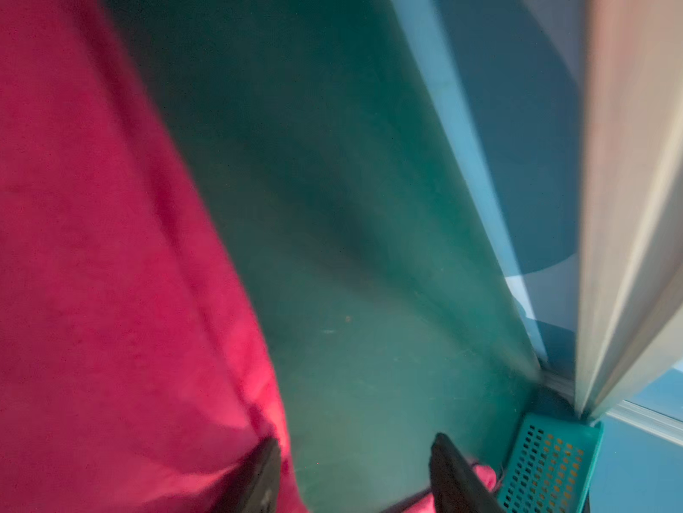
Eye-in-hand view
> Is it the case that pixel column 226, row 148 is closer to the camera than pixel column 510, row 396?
Yes
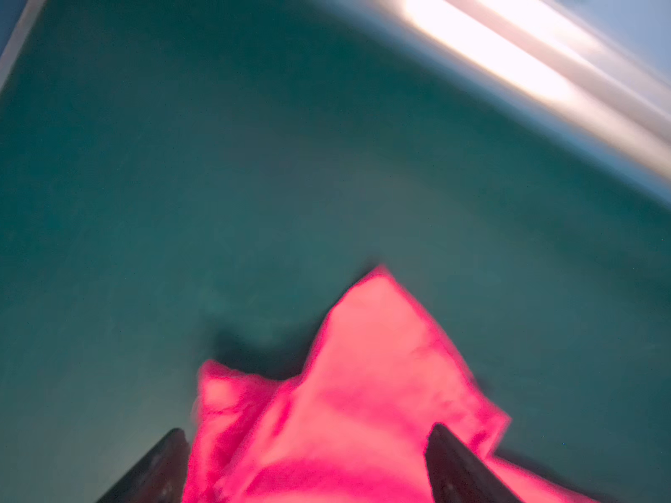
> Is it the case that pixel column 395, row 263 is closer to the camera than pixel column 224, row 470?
No
